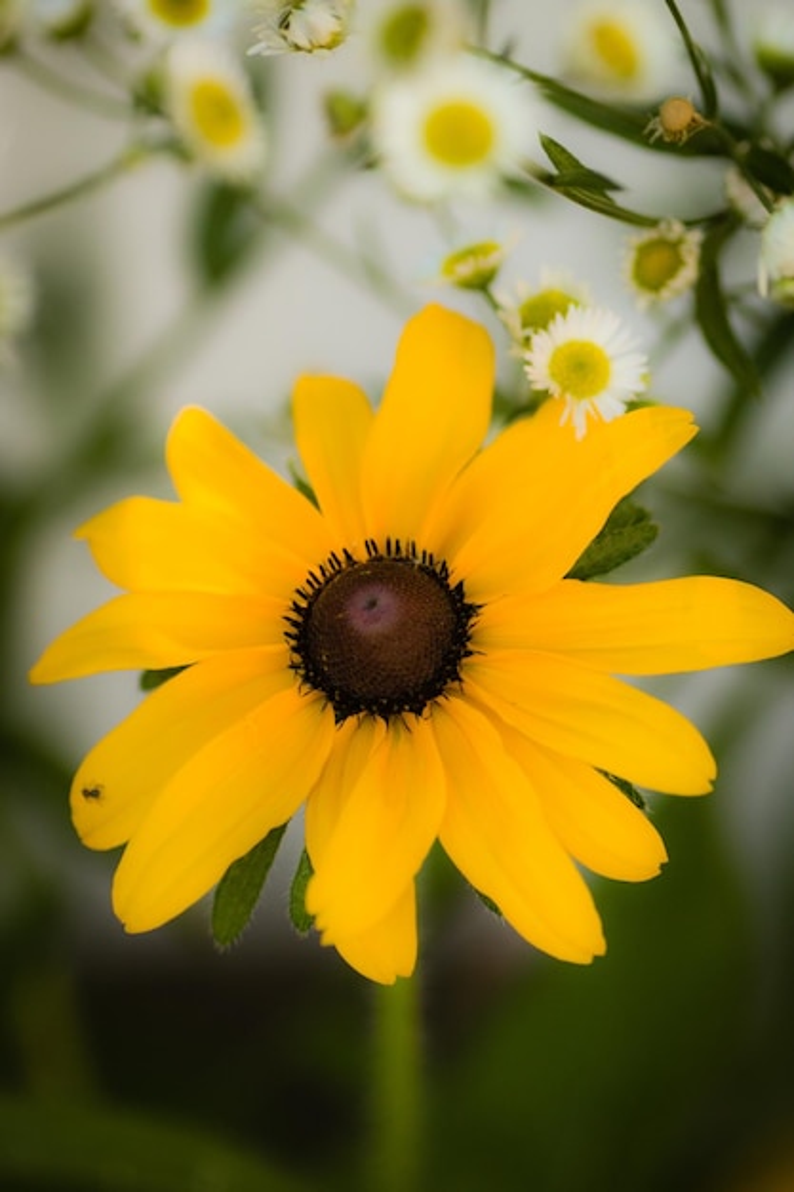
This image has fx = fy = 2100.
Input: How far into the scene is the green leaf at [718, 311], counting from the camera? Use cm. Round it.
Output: 22 centimeters
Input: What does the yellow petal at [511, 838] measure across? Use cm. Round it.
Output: 1 centimeter
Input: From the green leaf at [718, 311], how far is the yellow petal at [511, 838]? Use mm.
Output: 62 millimeters
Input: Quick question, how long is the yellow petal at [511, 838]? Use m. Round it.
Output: 0.03 meters
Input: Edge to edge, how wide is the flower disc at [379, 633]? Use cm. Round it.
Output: 2 centimeters
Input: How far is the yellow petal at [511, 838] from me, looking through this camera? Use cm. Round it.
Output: 21 centimeters
